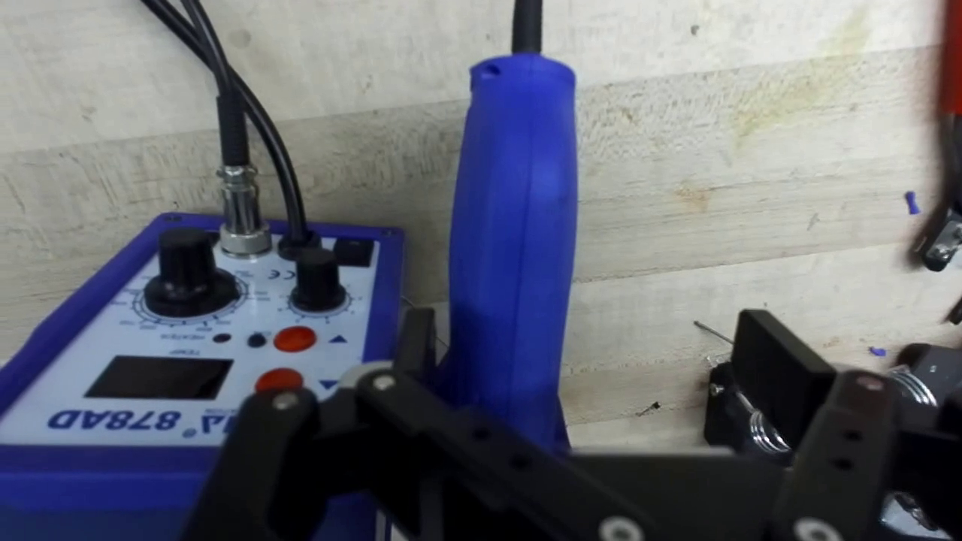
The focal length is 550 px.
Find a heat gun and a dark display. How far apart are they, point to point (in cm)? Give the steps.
Heat gun: pixel (515, 225), depth ≈ 14.9 cm
Dark display: pixel (160, 376), depth ≈ 14.7 cm
Difference across the image ≈ 10.4 cm
Depth difference = 14.9 − 14.7 = 0.2 cm
Total distance = √(difference across the image² + depth difference²) = √(10.4² + 0.2²) = 10.4 cm
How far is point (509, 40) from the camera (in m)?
0.215
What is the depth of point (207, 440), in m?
0.130
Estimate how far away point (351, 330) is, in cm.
17.4
